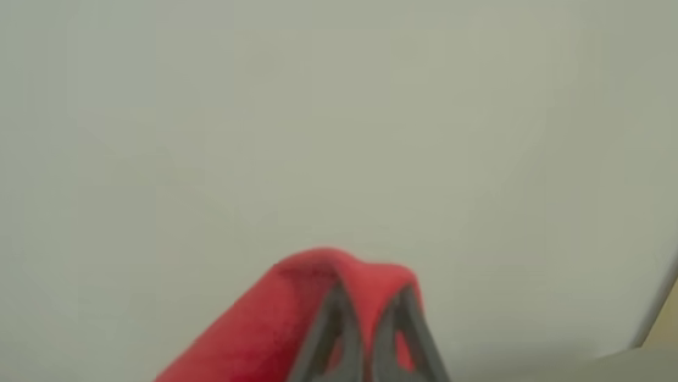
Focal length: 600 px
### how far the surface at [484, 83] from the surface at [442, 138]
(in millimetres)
Around 66 millimetres.

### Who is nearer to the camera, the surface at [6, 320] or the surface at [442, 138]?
It looks like the surface at [6, 320] is nearer.

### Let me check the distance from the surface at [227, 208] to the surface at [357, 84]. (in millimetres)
About 157 millimetres, straight-line.

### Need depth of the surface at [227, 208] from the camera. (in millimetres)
That's 530 millimetres.

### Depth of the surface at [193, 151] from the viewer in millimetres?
The depth is 509 millimetres.

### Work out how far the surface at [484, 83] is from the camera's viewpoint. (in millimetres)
Close to 570 millimetres.

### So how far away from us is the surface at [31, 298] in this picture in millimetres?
It's 492 millimetres away.

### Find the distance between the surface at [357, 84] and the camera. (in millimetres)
Around 537 millimetres.

